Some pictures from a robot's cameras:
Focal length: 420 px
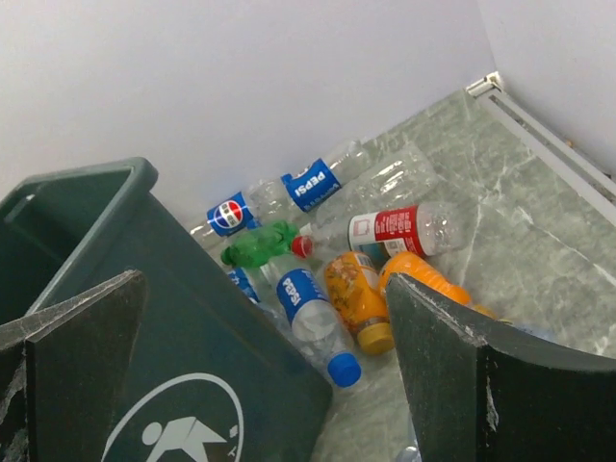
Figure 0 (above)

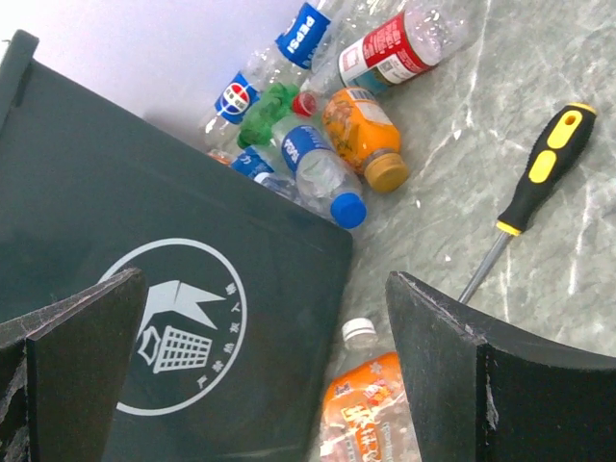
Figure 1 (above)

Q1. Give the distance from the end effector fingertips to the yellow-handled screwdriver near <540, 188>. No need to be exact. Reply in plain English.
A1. About 254 mm.

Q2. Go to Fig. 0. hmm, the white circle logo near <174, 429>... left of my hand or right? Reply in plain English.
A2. Left, that's it.

